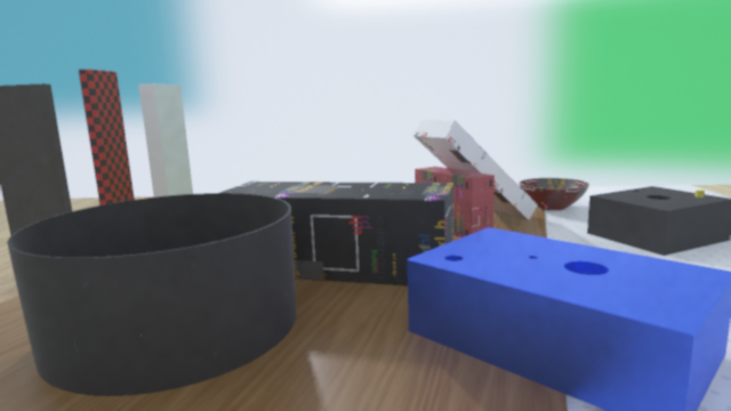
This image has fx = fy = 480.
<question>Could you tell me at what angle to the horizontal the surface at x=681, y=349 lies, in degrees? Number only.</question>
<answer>90</answer>
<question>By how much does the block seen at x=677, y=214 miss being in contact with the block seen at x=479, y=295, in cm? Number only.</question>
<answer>17.3</answer>
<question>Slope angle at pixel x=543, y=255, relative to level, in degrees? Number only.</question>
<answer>0</answer>
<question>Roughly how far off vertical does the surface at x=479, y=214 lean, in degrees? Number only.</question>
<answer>0</answer>
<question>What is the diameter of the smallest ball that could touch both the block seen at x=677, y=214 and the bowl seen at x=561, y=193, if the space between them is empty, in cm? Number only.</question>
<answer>6.1</answer>
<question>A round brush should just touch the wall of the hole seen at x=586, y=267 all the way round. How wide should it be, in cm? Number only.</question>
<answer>2.4</answer>
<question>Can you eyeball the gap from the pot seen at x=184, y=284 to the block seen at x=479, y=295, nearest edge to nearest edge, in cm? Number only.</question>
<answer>7.7</answer>
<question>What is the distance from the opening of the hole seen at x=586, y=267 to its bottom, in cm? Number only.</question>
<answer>0.6</answer>
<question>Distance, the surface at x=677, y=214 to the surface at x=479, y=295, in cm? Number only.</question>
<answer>28.3</answer>
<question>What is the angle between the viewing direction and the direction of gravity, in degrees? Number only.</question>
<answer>78</answer>
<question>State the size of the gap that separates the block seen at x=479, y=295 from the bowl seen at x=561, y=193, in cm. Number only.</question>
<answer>25.9</answer>
